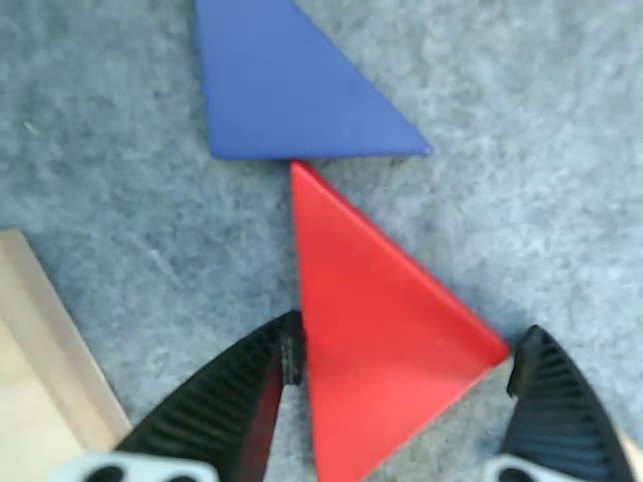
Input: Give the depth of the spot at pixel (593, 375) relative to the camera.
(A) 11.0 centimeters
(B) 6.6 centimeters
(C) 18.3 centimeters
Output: A
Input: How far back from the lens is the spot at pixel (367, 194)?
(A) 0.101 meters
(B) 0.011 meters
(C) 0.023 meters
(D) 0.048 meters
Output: A
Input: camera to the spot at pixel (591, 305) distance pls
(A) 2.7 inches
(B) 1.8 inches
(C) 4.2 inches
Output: C
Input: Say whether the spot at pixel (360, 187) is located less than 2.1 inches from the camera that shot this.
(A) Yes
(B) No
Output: B
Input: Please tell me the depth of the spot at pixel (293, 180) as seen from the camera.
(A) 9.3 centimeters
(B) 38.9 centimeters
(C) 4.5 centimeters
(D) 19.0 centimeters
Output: A
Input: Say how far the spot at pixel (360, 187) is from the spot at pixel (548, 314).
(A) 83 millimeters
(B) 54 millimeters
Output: B
